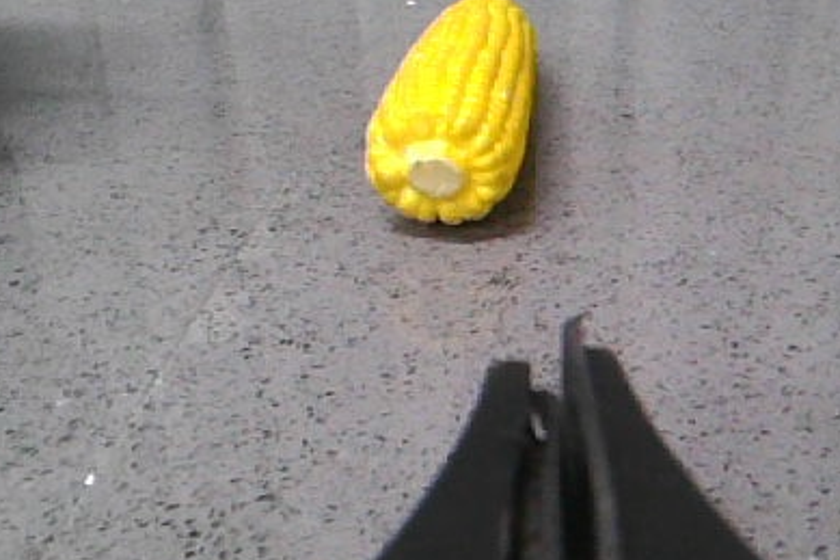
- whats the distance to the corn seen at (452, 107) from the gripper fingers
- about 219 millimeters
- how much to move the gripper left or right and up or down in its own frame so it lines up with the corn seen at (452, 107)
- 30 millimeters left, then 33 millimeters down
